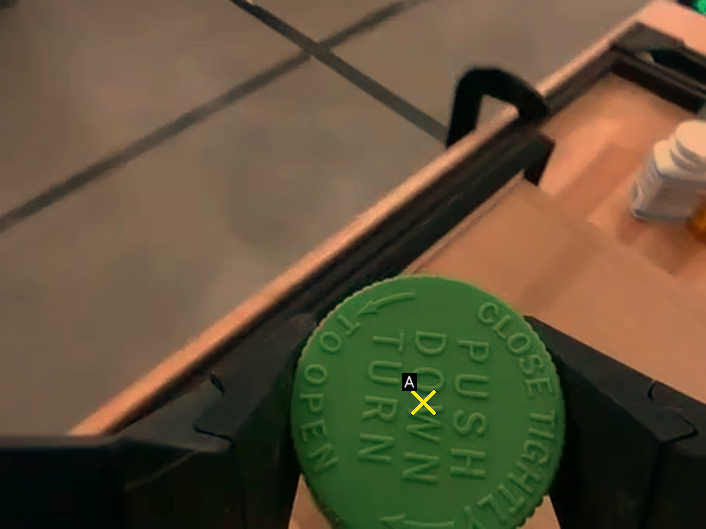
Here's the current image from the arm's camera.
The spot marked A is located 34 mm from the end effector's fingertips.
